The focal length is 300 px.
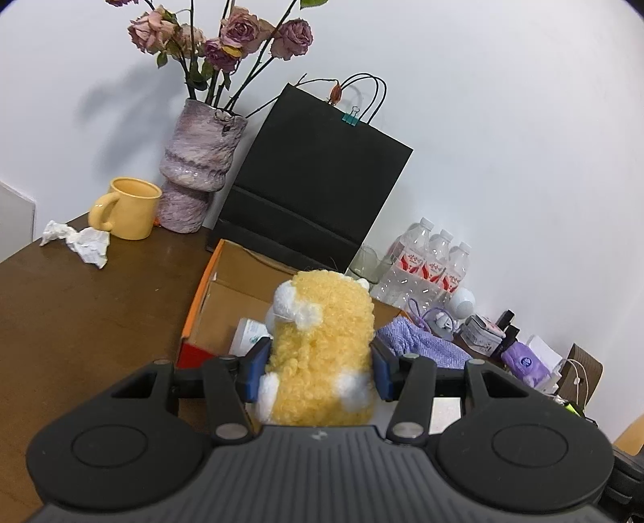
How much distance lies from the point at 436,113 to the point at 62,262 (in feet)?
2.39

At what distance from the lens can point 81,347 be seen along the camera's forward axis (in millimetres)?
217

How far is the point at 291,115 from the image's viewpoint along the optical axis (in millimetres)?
456

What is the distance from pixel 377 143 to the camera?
1.584ft

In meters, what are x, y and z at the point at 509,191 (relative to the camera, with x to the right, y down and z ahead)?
(0.483, -0.199, 0.638)

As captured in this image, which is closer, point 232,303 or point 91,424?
point 91,424

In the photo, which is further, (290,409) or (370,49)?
(370,49)

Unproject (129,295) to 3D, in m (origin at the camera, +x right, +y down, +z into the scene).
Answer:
(-0.237, 0.032, 0.317)

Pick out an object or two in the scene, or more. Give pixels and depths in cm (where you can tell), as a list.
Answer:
- yellow mug (129, 207): 38.6 cm
- white packet (250, 334)
- wooden table (81, 314): 24.7 cm
- open orange cardboard box (201, 294): 27.8 cm
- black paper bag (318, 189): 50.7 cm

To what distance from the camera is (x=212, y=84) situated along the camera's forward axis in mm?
394

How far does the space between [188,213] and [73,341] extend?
34.4 centimetres

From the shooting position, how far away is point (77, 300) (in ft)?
0.85

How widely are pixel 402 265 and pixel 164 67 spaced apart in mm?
689

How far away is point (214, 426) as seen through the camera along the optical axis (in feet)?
0.20

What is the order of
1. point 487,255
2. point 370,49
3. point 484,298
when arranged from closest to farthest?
point 370,49 → point 487,255 → point 484,298

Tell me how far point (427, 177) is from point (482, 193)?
15.9 cm

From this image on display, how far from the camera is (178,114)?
521mm

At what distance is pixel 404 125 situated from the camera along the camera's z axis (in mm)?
567
